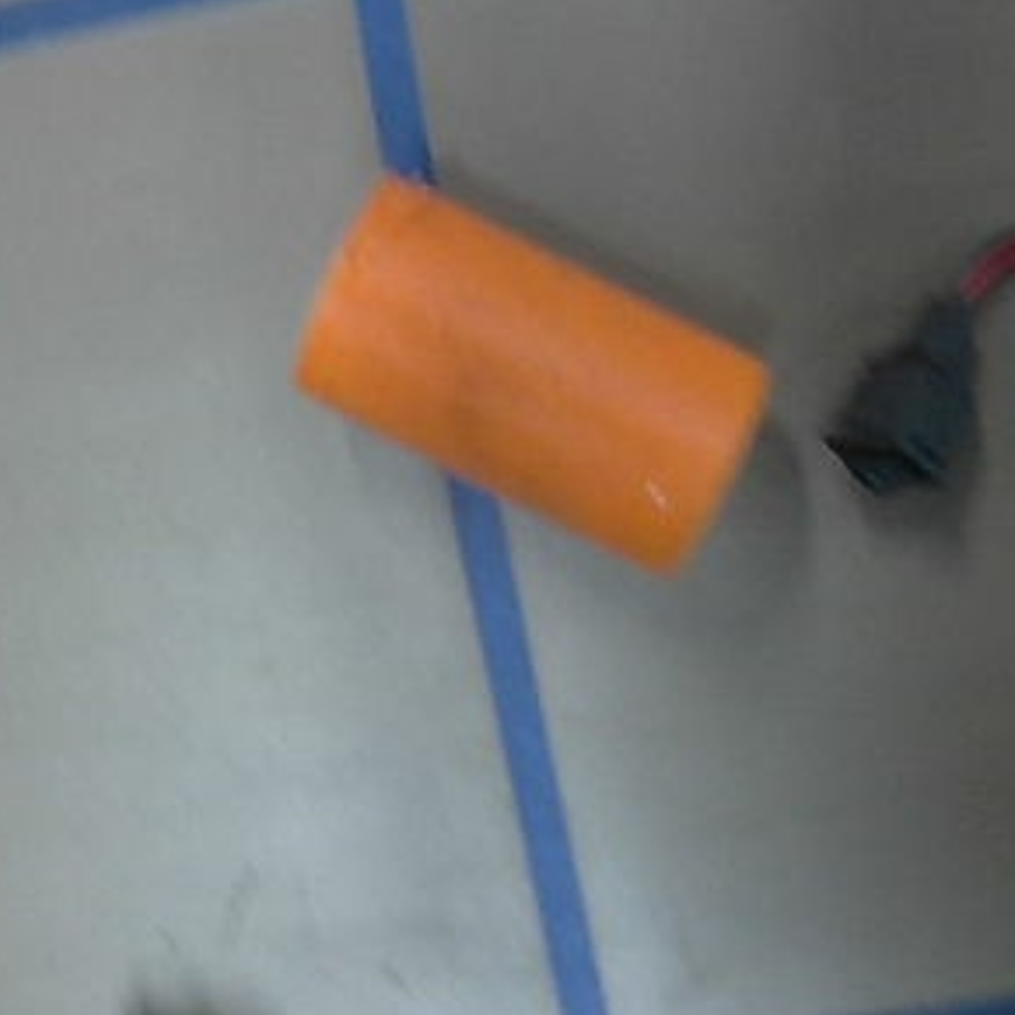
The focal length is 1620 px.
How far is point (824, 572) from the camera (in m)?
0.319
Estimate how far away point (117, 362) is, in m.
0.333
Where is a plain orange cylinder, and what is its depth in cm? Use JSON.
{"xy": [498, 358], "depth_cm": 29.9}
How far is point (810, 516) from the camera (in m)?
0.319
